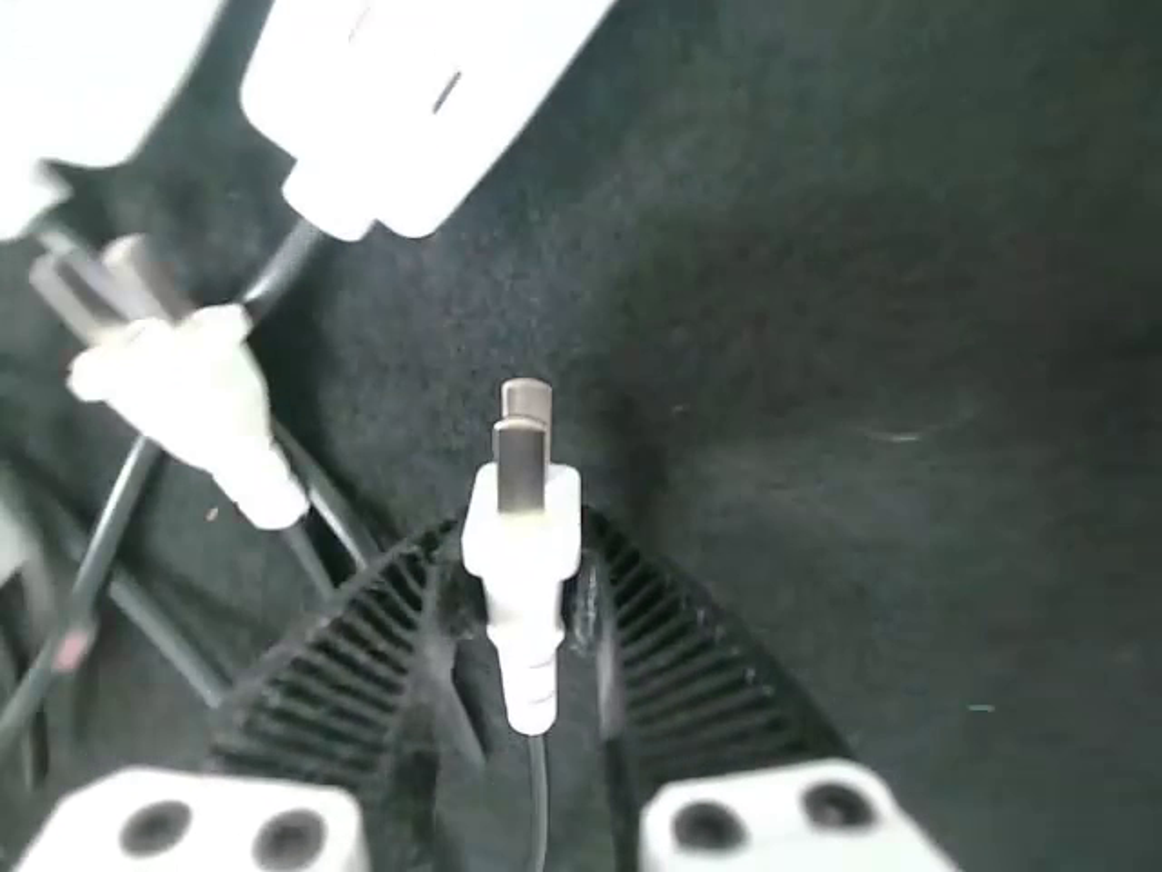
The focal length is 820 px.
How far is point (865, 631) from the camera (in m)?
0.154
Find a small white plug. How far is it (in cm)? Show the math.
Location: (521, 527)
Endpoints: (463, 557), (578, 557)
Span in pixels = 578 − 463 = 115 px
Physical span ≈ 1.6 cm
Depth = focal length × physical span / span in pixels = 820 × 1.6 / 115 = 11.4 cm
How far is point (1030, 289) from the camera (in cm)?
12.5
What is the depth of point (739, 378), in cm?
13.3
